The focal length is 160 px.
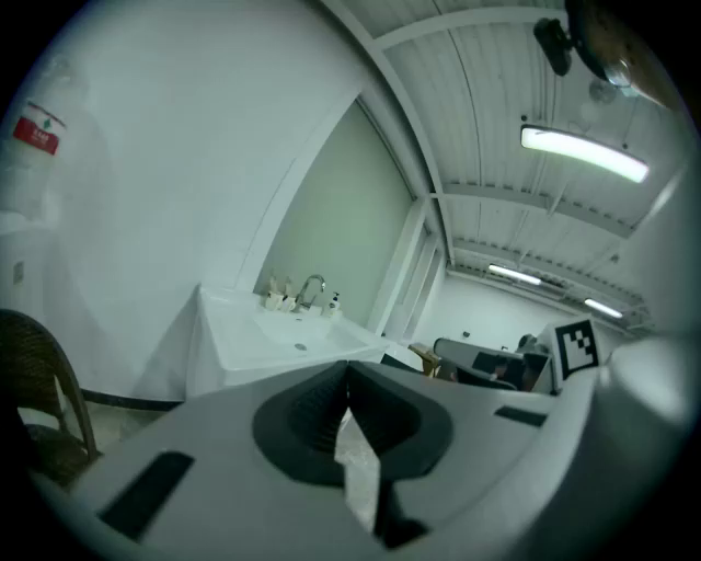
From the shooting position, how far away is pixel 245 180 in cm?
59.1

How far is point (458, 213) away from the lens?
2.501m

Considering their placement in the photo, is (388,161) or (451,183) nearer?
(388,161)

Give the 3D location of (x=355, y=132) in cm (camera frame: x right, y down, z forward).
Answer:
(4.7, -124.1, 110.7)

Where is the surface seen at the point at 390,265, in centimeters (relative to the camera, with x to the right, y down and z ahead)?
(53.3, -19.4, 212.3)

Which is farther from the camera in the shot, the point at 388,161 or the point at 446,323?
the point at 446,323

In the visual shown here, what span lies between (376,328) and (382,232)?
1163 millimetres

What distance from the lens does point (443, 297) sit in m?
4.518

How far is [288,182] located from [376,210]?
41.61 inches

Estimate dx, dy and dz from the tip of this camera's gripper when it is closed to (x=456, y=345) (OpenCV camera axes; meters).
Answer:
(0.114, 0.022, 0.054)

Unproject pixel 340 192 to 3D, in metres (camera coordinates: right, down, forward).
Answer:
(-0.075, -0.687, 1.195)

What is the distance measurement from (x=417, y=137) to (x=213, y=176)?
72.35 inches

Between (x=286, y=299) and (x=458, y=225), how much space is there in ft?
11.172

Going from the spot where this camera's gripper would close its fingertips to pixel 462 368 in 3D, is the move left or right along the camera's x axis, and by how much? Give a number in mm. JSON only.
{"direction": "right", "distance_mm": 120}

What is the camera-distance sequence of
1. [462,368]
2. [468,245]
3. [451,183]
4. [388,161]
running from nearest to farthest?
1. [462,368]
2. [388,161]
3. [451,183]
4. [468,245]

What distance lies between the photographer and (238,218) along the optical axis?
0.625 m

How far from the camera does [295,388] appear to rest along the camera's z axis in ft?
0.231

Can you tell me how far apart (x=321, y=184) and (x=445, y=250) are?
3.669 metres

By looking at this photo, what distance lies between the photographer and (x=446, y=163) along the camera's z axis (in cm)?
168.0

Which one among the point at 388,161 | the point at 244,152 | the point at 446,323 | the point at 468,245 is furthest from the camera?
the point at 446,323

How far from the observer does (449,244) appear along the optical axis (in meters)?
3.315

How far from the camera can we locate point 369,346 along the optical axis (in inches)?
32.84

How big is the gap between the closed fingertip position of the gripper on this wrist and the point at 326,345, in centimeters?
95.2

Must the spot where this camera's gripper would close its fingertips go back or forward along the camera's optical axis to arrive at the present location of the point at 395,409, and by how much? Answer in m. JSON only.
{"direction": "back", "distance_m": 0.045}

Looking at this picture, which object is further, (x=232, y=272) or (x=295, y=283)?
(x=295, y=283)

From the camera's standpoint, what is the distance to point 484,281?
3.922 metres

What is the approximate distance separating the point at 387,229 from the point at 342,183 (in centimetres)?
84.3
